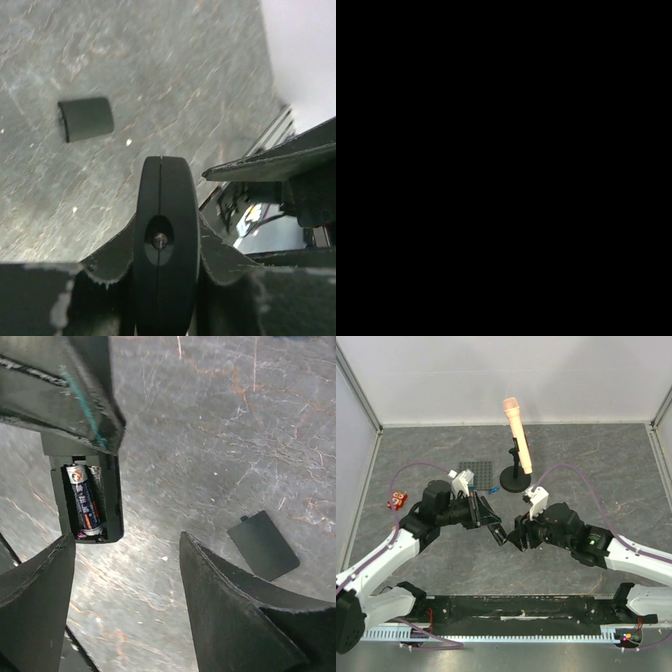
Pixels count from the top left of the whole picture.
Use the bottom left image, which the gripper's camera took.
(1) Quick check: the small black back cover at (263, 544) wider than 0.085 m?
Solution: no
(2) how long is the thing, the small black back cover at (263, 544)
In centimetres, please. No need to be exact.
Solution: 6
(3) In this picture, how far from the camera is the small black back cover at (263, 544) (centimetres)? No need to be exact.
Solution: 27
